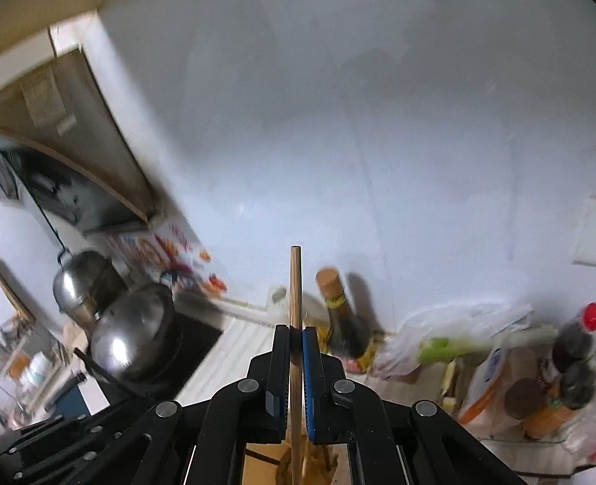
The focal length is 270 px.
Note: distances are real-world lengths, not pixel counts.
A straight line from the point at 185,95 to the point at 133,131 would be 0.19 m long.
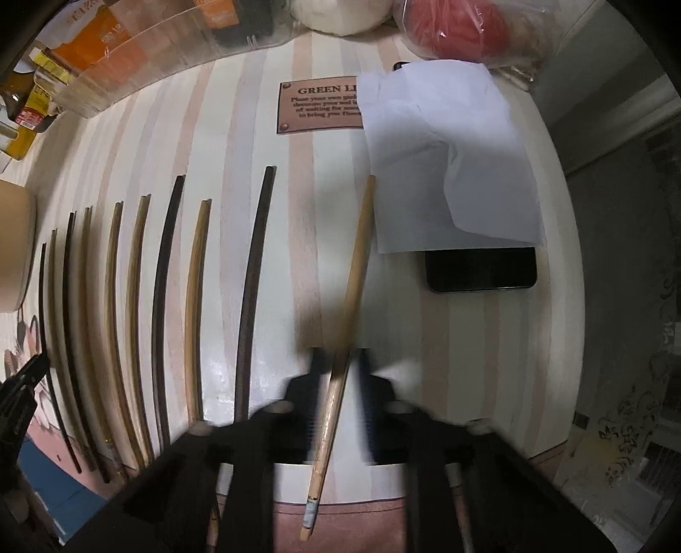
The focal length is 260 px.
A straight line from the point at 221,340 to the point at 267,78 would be 0.19 m long.
